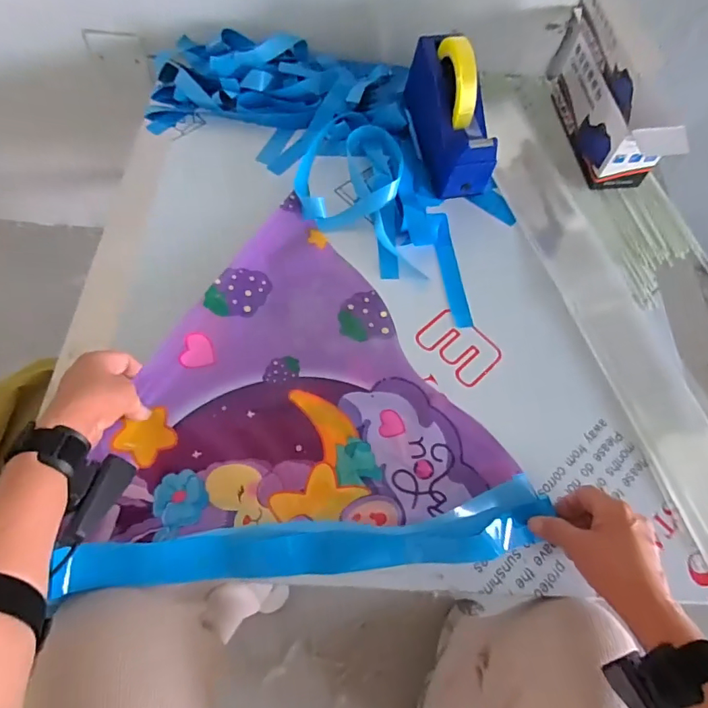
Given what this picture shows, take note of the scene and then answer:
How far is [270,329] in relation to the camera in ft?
1.863

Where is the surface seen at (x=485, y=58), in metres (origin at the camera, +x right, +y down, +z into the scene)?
(0.221, -0.499, 0.811)

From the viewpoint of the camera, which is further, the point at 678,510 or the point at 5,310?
the point at 5,310

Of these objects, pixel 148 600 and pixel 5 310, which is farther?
pixel 5 310

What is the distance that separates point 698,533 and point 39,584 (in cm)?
58.0

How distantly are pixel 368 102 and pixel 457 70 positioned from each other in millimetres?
161

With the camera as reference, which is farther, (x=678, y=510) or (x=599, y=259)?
(x=599, y=259)

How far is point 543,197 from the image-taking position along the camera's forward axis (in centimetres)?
75.9

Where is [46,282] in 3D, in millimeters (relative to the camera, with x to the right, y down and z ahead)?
(-780, -182, 1220)

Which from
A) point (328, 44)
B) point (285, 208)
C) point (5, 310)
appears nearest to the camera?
point (285, 208)

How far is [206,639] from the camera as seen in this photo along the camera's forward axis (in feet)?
1.523

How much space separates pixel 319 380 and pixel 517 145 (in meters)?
0.529

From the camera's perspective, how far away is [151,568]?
424 millimetres

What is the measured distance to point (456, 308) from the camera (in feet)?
1.961

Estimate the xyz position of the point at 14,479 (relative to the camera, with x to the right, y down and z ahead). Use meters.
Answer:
(-0.230, 0.085, 0.326)

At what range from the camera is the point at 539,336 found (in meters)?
0.614

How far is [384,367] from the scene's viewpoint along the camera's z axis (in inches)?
21.91

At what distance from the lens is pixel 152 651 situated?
39.3 centimetres

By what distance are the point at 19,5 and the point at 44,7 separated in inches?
2.33

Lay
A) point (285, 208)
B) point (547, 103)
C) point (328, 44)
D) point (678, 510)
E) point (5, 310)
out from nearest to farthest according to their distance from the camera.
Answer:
point (678, 510) → point (285, 208) → point (547, 103) → point (328, 44) → point (5, 310)

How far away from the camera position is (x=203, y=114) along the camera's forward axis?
2.352 feet

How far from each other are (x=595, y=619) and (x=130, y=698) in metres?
0.393

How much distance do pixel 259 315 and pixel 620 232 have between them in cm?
51.1
